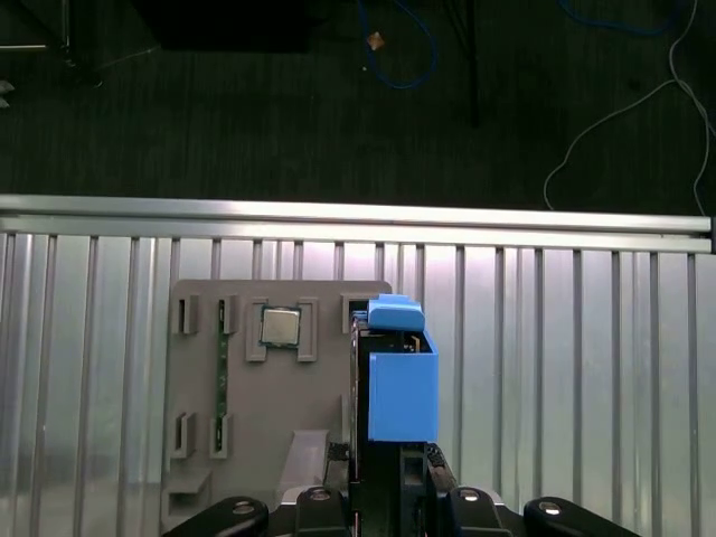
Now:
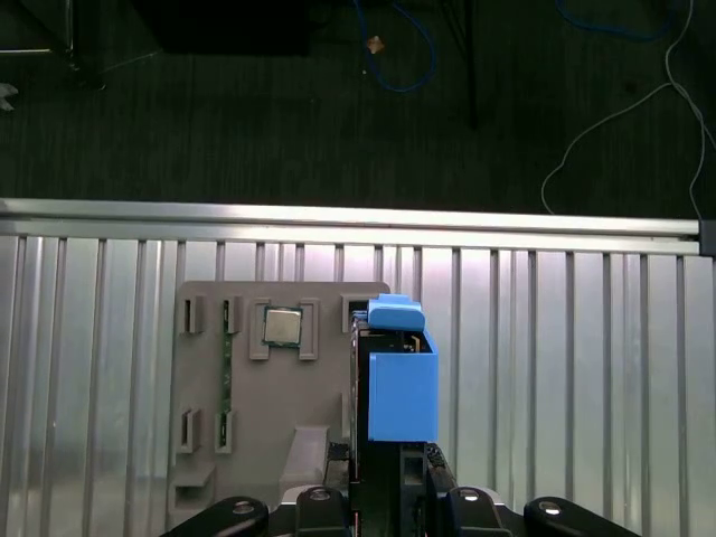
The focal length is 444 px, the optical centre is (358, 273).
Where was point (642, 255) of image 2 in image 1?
[652, 253]
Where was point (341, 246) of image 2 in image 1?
[341, 244]
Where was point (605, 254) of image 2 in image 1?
[614, 252]
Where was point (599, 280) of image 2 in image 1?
[607, 279]
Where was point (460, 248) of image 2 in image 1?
[464, 246]
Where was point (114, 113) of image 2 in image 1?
[111, 110]
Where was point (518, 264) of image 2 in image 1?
[524, 262]
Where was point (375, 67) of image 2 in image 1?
[375, 64]
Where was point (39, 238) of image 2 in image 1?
[29, 236]
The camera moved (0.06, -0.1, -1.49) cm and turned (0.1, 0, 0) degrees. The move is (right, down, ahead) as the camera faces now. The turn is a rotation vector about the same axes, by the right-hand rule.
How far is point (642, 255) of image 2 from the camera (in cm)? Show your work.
Same point in image 1: (652, 253)
Lens distortion: small
Corrected for the turn = (652, 253) rotated by (-0.1, 0, 0) degrees = (652, 254)
Shift in x = 652 − 642 = 10 px
Pixels from centre = 652 − 358 = 294 px
Depth = (focal length × move right − pixels from centre × move ahead) / shift = (444 × 0.06 − 294 × (-1.49)) / 10 = (26.64 − (-438.06)) / 10 = 464.7 / 10 = 46.5 cm
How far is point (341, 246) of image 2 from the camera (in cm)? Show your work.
Same point in image 1: (341, 244)
Lens distortion: small
Corrected for the turn = (341, 244) rotated by (-0.1, 0, 0) degrees = (341, 245)
Shift in y = 245 − 246 = -1 px, too small to triangulate
Depth ≈ 44.9 cm
